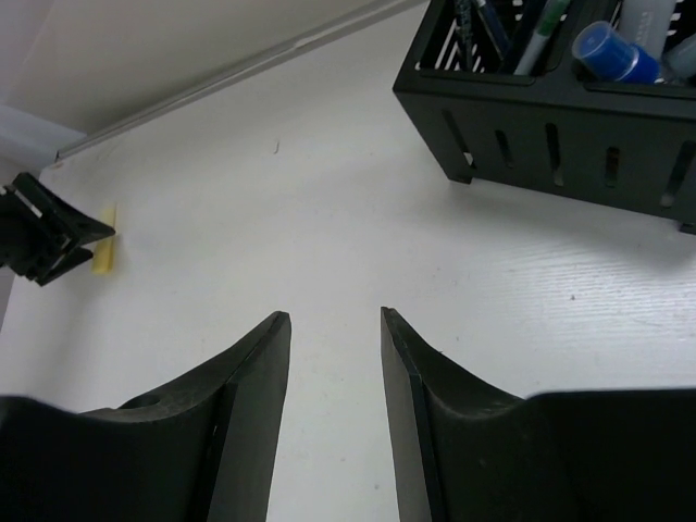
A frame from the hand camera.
Guess how far the surface at (345, 97) is from the lens. I need it in centimetres. No need to be exact. Leave out the unit.
46

How far away does the spot at (604, 49) sit from the point where this was shot (centimetres)? No need to be exact. Leave out the unit.
19

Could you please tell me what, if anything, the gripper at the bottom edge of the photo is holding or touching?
The gripper's jaws are open and it isn't holding anything.

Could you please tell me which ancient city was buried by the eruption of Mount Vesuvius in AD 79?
Pompeii was buried by the eruption, along with nearby Herculaneum.

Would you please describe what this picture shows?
Two dark gripper jaws are open above a white surface, with a black slotted organizer holding pens and a blue-capped item at the upper right, and another dark gripper beside a small yellow object at the left.

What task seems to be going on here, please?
Possibly picking up a small yellow object

Need depth of the surface at (115, 437) from the camera. I need it in centimetres. No need to be exact. Leave out the unit.
4

Can you estimate how far the spot at (604, 49) is from the surface at (115, 437) (centimetres)? No need to be exact. Leave out the unit.
23

